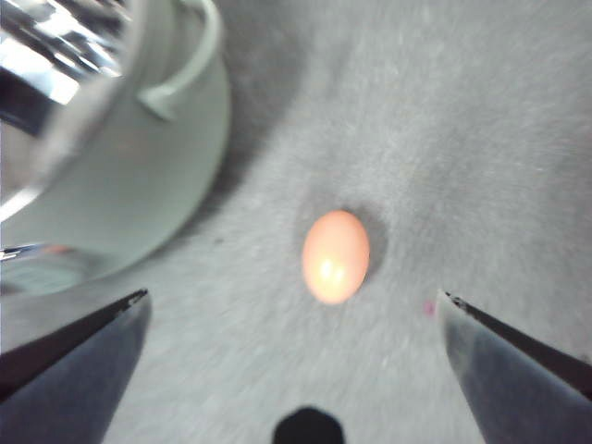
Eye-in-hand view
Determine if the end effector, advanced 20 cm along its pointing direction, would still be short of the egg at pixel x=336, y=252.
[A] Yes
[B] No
B
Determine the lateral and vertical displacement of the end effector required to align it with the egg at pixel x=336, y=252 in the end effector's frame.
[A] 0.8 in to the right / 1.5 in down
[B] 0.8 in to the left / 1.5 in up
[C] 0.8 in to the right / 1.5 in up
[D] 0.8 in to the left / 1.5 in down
A
